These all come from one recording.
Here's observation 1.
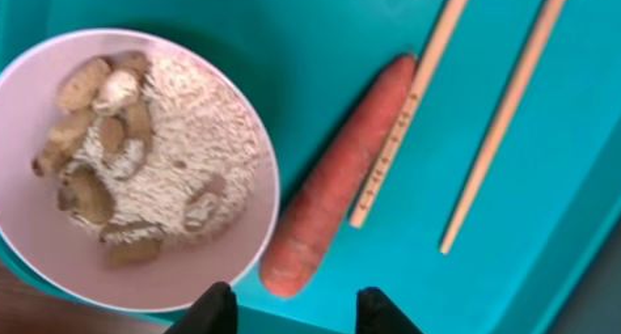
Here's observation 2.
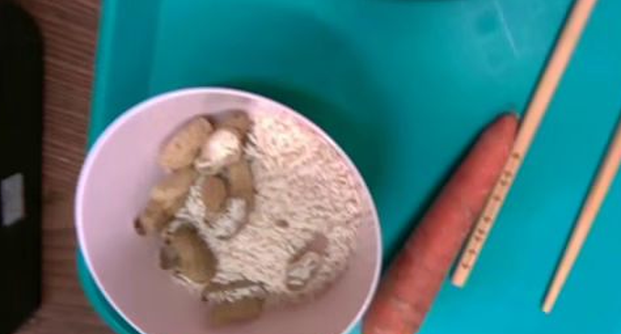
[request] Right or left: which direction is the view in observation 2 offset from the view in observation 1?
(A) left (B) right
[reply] A
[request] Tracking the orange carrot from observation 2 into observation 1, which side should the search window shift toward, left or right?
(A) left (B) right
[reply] A
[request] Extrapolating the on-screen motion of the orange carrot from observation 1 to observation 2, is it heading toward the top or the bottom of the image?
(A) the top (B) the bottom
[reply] B
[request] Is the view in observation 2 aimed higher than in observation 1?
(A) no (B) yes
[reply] B
